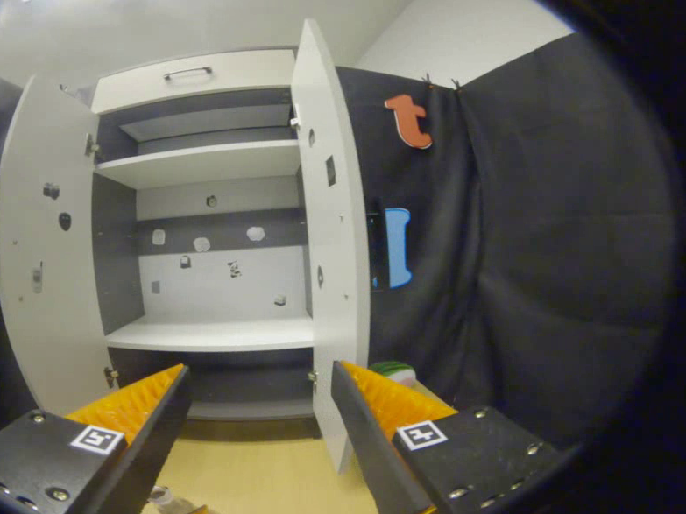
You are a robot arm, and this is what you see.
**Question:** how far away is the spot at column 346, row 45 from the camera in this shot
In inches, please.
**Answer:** I'd say 73.4 inches.

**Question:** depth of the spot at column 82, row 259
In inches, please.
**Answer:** 14.7 inches from the camera.

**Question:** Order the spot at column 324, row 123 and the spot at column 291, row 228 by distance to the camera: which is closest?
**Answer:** The spot at column 324, row 123 is nearer.

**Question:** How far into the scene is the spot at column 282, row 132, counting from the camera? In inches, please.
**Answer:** That's 30.2 inches.

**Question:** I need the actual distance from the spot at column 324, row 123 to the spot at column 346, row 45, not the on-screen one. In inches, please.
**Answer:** 96.7 inches

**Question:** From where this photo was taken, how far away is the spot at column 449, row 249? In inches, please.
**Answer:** 42.2 inches from the camera.

